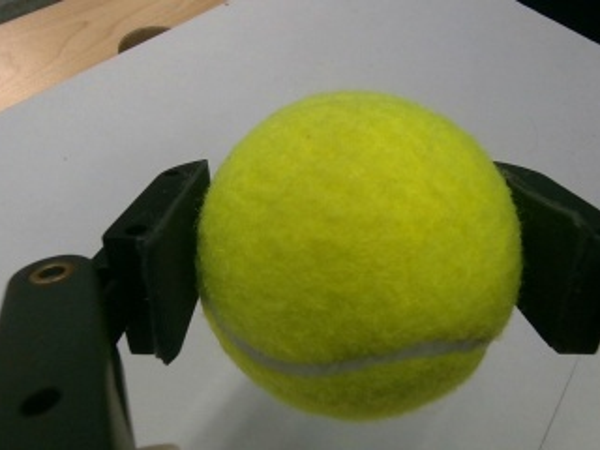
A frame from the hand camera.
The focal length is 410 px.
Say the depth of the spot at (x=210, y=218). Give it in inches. 3.4 inches
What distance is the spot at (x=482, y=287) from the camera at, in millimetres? 74 millimetres
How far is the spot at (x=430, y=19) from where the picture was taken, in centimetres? 31.3 centimetres
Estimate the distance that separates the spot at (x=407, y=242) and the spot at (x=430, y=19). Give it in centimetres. 30.5 centimetres
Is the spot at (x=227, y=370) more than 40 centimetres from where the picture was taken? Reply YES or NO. NO
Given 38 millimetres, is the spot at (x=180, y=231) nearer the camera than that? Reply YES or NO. NO
